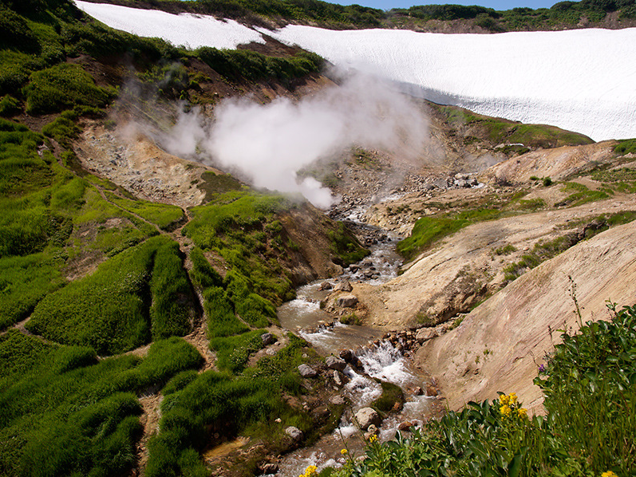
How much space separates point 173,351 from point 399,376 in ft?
26.9

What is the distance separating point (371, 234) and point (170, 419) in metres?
24.9

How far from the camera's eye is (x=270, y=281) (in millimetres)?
19375

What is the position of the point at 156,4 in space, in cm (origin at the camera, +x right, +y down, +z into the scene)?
(-3812, -5505, 7855)

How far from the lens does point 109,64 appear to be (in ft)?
126

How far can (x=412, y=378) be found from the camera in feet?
41.1

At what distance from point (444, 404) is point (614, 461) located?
938 centimetres

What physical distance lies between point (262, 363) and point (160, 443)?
379 centimetres

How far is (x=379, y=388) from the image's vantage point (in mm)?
11690

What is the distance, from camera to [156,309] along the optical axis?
1315 cm

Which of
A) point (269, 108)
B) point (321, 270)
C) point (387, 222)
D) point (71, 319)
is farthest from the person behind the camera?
point (269, 108)

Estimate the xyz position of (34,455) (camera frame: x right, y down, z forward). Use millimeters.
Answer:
(-6524, 5005, 7622)

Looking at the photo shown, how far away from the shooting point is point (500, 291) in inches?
507

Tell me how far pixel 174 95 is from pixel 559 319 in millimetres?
46064

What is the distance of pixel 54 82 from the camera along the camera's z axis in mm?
29200

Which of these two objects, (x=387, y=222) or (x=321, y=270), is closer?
(x=321, y=270)

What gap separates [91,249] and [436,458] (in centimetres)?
1686

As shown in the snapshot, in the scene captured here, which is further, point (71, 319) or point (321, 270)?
point (321, 270)

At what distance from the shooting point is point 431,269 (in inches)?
750

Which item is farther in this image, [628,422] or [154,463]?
[154,463]

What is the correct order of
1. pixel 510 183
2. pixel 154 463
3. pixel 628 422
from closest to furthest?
pixel 628 422 < pixel 154 463 < pixel 510 183

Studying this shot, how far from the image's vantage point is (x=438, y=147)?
6185 cm

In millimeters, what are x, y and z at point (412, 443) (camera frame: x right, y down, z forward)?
(1067, 2326, 3872)
